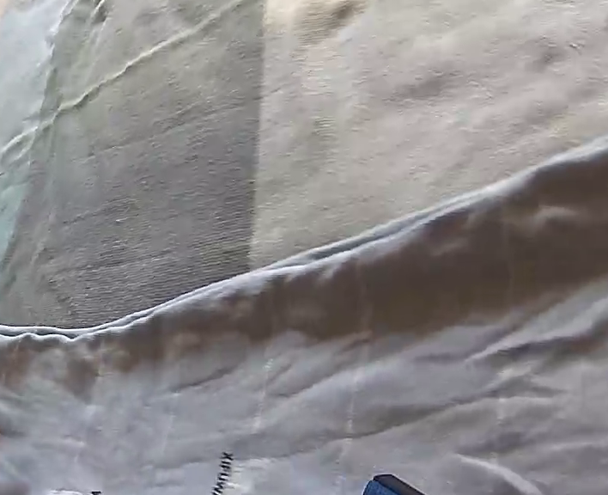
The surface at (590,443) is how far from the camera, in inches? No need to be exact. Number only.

6

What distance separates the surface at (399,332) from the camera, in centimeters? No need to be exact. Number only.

20

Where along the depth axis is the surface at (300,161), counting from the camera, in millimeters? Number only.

262

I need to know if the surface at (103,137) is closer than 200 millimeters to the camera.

no

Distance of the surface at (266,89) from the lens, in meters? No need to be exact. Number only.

0.29

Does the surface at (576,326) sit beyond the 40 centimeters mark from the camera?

no

